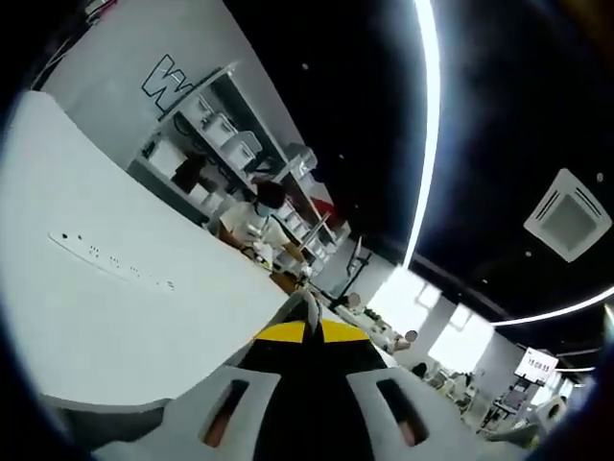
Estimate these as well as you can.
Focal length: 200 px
Where along the depth axis is the spot at 435,351, counting from the camera, in m? Leave out the unit. 3.8
What's the camera depth reading for the spot at 475,314, in m? Leave out the unit. 3.9
How far is the spot at 450,100 from where the picture was taken, in m? Leave out the unit. 1.3
